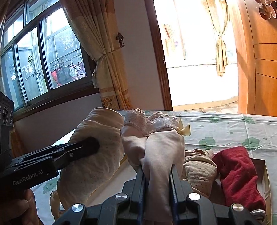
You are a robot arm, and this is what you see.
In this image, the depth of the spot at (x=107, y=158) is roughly 194mm.
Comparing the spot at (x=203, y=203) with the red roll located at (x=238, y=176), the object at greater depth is the red roll located at (x=238, y=176).
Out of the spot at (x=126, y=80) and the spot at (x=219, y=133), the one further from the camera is the spot at (x=126, y=80).
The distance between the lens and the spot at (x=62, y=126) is 1378mm.
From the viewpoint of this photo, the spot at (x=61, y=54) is 1256mm away.
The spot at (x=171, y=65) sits 2455mm from the camera.
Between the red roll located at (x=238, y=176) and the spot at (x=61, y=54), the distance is 1614mm.
